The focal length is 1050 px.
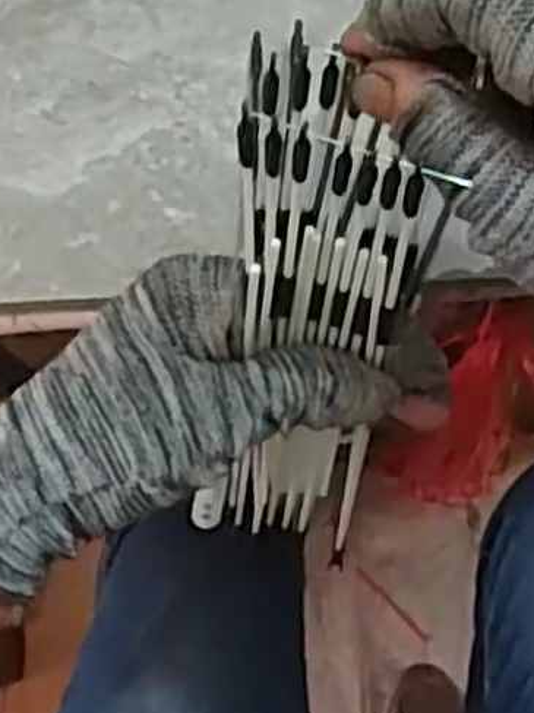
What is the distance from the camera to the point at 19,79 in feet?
1.33

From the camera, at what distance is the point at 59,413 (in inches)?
11.95

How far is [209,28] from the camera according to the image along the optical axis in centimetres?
40.9

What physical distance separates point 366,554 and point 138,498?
2.748ft

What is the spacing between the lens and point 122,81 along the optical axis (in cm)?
40.3

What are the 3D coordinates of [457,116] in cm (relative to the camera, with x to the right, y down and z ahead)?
(4.4, -5.5, 23.6)

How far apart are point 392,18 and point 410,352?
4.13 inches

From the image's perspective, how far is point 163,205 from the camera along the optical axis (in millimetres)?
389

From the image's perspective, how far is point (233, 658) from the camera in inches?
22.19

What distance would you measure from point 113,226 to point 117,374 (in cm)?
10.3

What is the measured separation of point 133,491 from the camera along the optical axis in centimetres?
30.3

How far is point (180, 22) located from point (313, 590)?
772 millimetres

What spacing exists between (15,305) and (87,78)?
0.306 feet

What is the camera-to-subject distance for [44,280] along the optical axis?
38.4 centimetres

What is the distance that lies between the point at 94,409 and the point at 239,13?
0.19 meters

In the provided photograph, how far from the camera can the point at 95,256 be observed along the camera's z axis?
384 millimetres

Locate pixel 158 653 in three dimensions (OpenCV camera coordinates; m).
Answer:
(-0.054, 0.150, 0.556)

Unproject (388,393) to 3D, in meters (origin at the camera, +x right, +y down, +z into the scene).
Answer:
(0.036, 0.011, 0.315)
